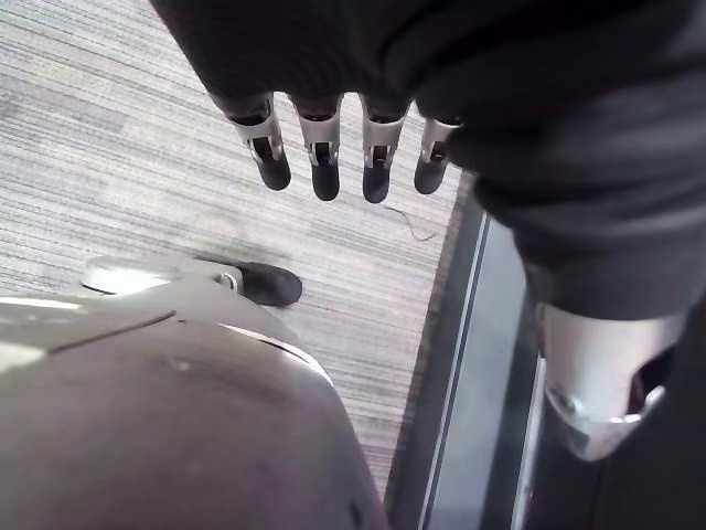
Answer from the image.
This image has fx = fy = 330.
Can you tell how far the spot at pixel <27, 223> is from the camera, in centimetres? Just the number. -> 47.4
Tell me how far it is between the spot at pixel <298, 171> and the spot at pixel <27, 223>. I need it in centimetres. Just the number. -> 39.6
What's the camera's distance to the spot at pixel <444, 265>, in centimetres? Just the number. -> 66.1
